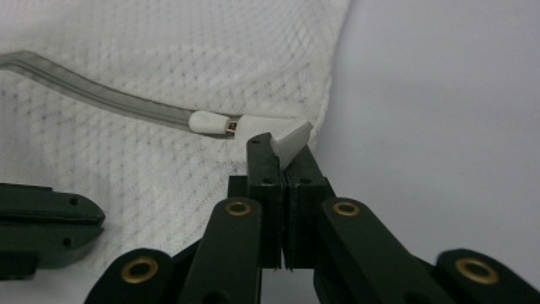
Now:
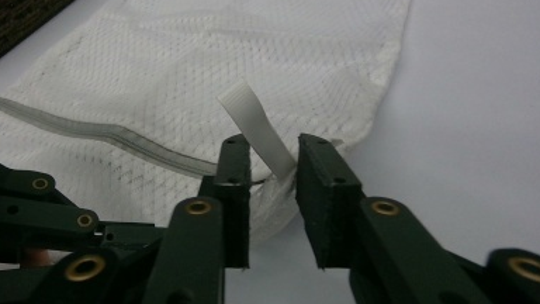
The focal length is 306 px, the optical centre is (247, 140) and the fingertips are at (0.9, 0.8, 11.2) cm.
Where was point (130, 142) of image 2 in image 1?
[42, 72]
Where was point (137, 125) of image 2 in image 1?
[51, 51]
